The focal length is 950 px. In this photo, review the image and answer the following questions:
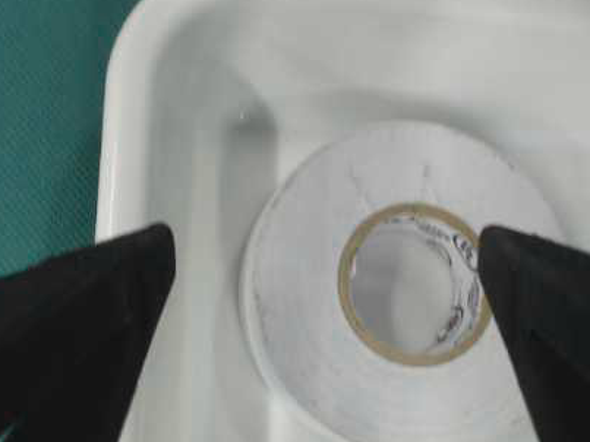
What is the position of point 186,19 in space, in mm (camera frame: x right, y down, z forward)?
(-22, -41, 192)

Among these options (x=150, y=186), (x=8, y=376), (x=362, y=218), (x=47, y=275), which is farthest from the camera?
(x=362, y=218)

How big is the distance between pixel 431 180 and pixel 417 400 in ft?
0.163

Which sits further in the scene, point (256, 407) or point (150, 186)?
point (256, 407)

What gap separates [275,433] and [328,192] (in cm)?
5.7

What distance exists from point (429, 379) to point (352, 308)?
0.023m

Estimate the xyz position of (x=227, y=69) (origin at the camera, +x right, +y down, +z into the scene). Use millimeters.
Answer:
(-15, -34, 214)

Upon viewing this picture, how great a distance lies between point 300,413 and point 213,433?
22 mm

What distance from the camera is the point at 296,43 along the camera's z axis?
0.691 feet

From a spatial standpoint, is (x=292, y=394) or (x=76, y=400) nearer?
(x=76, y=400)

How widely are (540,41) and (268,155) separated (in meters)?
0.069

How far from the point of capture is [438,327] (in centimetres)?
22.5

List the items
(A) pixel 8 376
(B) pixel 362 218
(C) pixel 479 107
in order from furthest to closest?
(C) pixel 479 107, (B) pixel 362 218, (A) pixel 8 376

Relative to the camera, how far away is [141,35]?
18.8 centimetres

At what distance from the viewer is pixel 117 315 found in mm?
130

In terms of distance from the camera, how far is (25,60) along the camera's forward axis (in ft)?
0.734

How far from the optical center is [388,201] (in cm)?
21.5

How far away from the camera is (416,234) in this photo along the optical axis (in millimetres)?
232

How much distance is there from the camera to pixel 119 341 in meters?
0.135

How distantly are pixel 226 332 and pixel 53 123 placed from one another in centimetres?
6.3

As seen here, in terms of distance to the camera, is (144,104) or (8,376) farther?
(144,104)

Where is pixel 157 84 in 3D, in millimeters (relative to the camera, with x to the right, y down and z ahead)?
(-27, -27, 190)

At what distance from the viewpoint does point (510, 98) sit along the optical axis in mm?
232
